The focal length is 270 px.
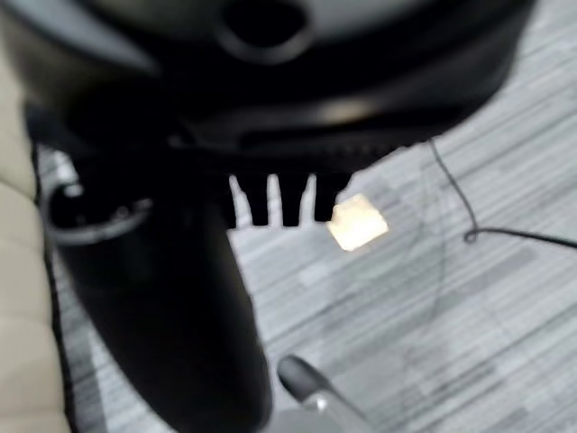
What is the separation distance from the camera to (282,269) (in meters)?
0.697

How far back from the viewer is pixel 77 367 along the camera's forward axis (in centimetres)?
65.3

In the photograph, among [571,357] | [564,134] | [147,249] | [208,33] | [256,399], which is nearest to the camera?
[208,33]

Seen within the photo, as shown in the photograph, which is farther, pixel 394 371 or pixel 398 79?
pixel 394 371

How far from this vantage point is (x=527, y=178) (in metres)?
0.698

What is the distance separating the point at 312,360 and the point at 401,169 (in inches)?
21.19

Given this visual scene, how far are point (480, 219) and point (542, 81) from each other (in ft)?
1.614

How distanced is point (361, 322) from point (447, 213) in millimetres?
349

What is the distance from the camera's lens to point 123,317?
7.0 centimetres

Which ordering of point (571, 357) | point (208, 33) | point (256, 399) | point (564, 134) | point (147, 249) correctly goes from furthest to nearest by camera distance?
point (564, 134)
point (571, 357)
point (256, 399)
point (147, 249)
point (208, 33)

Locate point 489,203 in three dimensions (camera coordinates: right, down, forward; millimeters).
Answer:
(506, -56, 686)

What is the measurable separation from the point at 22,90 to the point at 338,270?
2.167ft

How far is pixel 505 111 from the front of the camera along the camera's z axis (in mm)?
765

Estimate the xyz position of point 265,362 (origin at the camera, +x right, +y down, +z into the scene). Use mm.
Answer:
(-9, 54, 108)

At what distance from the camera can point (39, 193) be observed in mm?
861

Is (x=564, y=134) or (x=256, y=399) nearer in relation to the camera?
(x=256, y=399)

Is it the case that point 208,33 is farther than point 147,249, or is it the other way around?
point 147,249

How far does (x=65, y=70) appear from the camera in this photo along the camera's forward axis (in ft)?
0.147

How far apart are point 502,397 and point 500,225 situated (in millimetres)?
377

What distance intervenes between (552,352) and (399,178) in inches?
19.79

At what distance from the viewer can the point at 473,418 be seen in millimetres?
552

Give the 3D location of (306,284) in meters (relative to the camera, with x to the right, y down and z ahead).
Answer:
(0.045, 0.145, 0.672)

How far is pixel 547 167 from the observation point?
0.701 meters
